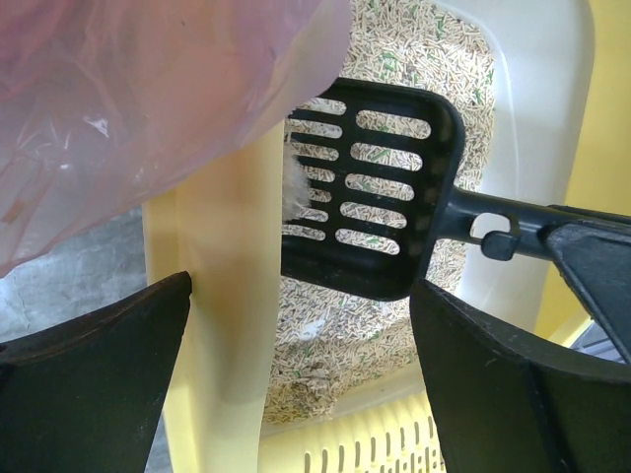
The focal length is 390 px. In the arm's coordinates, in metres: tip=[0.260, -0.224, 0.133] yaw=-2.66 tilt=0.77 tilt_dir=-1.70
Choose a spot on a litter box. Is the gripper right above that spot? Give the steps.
Litter box: pixel (382, 429)
Spot straight below the gripper: (218, 222)
Error right in the image: about 0.080 m
Error up in the image: about -0.132 m
Image right, in the arm's axes = (cos(yaw), sin(yaw)) = (cos(-2.66), sin(-2.66)) = (-0.886, -0.463)
Image up, in the arm's axes = (-sin(yaw), cos(yaw)) = (0.463, -0.886)
Move = error right * image right + error up * image up = 0.080 * (-0.886, -0.463) + (-0.132) * (0.463, -0.886) = (-0.132, 0.080) m
Target = tip + move = (0.260, -0.224) + (-0.132, 0.080) = (0.128, -0.144) m
Distance to move = sqrt((-0.132)^2 + 0.080^2) = 0.154 m
Lined up (within 0.02 m)? 0.154 >= 0.02, so no
